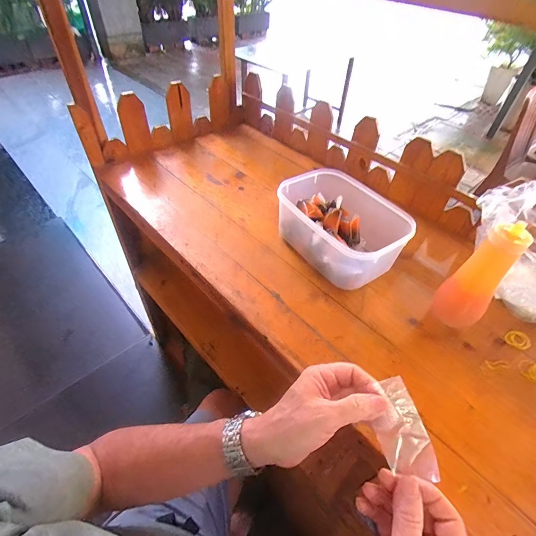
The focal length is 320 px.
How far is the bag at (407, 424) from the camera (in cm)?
30.7
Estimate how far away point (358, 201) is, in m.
0.536
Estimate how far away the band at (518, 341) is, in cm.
49.4
